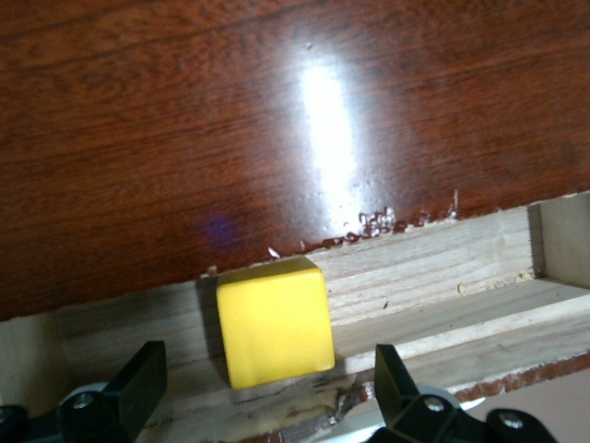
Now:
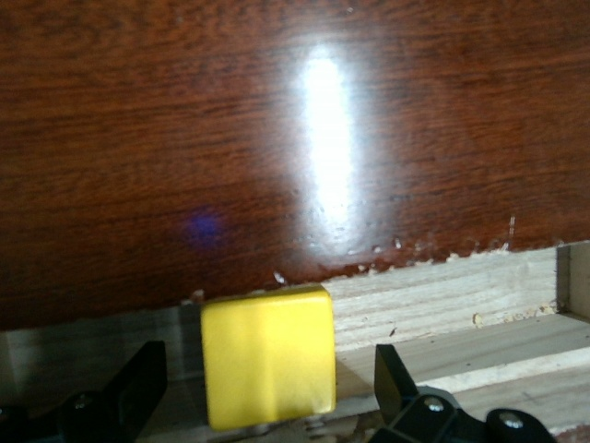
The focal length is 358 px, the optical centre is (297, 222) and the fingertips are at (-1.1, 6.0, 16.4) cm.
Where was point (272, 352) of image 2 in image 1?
[276, 322]
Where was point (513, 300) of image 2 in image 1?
[493, 269]
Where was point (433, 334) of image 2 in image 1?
[422, 305]
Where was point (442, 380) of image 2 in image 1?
[428, 339]
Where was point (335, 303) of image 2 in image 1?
[332, 282]
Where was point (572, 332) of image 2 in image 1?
[545, 292]
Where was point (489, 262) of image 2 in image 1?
[468, 237]
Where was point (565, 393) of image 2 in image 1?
[533, 342]
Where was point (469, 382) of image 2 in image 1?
[451, 340]
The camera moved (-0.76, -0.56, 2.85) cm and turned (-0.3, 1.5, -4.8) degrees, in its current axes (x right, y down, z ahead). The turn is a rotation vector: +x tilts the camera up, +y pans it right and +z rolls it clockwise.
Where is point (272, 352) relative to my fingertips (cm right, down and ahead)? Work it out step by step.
Match in image 1: (276, 322)
Lens distortion: small
Without the rotation = (276, 322) rotated by (0.3, -1.5, 4.8) degrees = (258, 318)
Parallax in y = 318 - 352 = -34 px
Pixels from centre = 318 - 222 = 96 px
Depth = (focal length * move down - pixels from centre * move ahead) / parallax = (358 * (-0.56) - 96 * 2.85) / (-34) = (-200.48 - 273.6) / (-34) = -474.08 / (-34) = 13.9 cm
Right of the camera = (x - centre x) * depth / focal length = (272 - 297) * 13.9 / 358 = -1.0 cm
Down from the camera = (y - centre y) * depth / focal length = (352 - 222) * 13.9 / 358 = 5.0 cm
From the fingertips = (right, down, depth) - fingertips = (-1.0, 5.0, 13.9) - (-1.1, 6.0, 16.4) = (0.1, -1.0, -2.5) cm
Between the fingers? maybe
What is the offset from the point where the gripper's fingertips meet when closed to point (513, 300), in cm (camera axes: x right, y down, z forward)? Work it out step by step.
Match in image 1: (493, 269)
Lens distortion: small
Without the rotation = (493, 269) rotated by (0.3, -1.5, 4.8) degrees = (476, 282)
Parallax in x = 476 - 513 = -37 px
Pixels from centre = 476 - 297 = 179 px
Depth = (focal length * move right - pixels from centre * move ahead) / parallax = (358 * (-0.76) - 179 * 2.85) / (-37) = (-272.08 - 510.15) / (-37) = -782.23 / (-37) = 21.1 cm
Right of the camera ≈ 12.9 cm
Down from the camera ≈ 4.6 cm
From the fingertips = (right, down, depth) - fingertips = (12.9, 4.6, 21.1) - (-1.1, 6.0, 16.4) = (14.0, -1.4, 4.7) cm
Between the fingers? no
